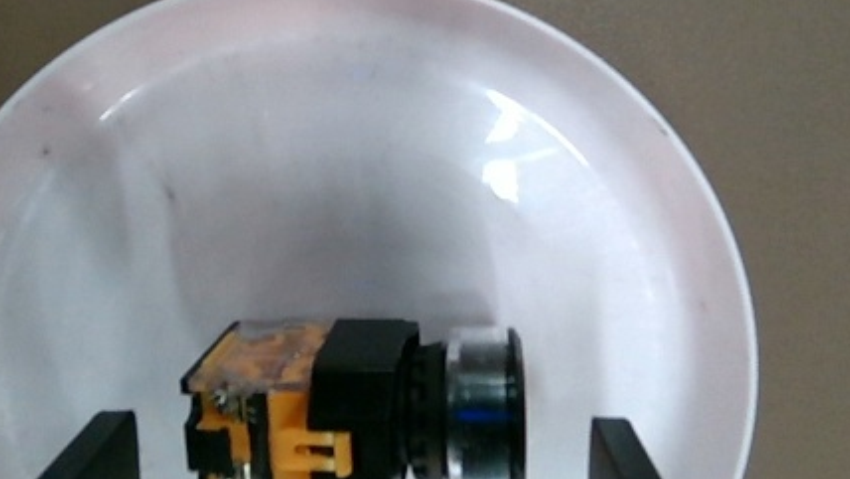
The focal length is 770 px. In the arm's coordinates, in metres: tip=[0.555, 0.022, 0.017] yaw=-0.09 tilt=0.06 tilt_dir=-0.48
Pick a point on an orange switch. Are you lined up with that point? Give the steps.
Orange switch: pixel (346, 430)
Spot straight below the gripper: (371, 436)
Gap right in the picture ≈ -0.005 m
Gap up in the picture ≈ 0.010 m
Picture right, in the arm's axes = (cos(yaw), sin(yaw)) = (cos(-0.09), sin(-0.09)) = (0.996, -0.090)
Picture up, in the arm's axes = (-sin(yaw), cos(yaw)) = (0.090, 0.996)
Move = gap right × picture right + gap up × picture up = -0.005 × (0.996, -0.090) + 0.010 × (0.090, 0.996) = (-0.004, 0.010) m
New position = tip + move = (0.555, 0.022) + (-0.004, 0.010) = (0.551, 0.032) m
Distance to move = √((-0.004)² + 0.010²) = 0.011 m
Lined up (within 0.02 m)? 0.011 < 0.02, so yes
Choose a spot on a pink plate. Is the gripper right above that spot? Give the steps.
Pink plate: pixel (298, 136)
Spot straight below the gripper: (371, 436)
Gap right in the picture ≈ -0.015 m
Gap up in the picture ≈ 0.063 m
Picture right, in the arm's axes = (cos(yaw), sin(yaw)) = (cos(-0.09), sin(-0.09)) = (0.996, -0.090)
Picture up, in the arm's axes = (-sin(yaw), cos(yaw)) = (0.090, 0.996)
Move = gap right × picture right + gap up × picture up = -0.015 × (0.996, -0.090) + 0.063 × (0.090, 0.996) = (-0.009, 0.064) m
New position = tip + move = (0.555, 0.022) + (-0.009, 0.064) = (0.546, 0.086) m
Distance to move = √((-0.009)² + 0.064²) = 0.065 m
Lined up (within 0.02 m)? 0.065 ≥ 0.02, so no
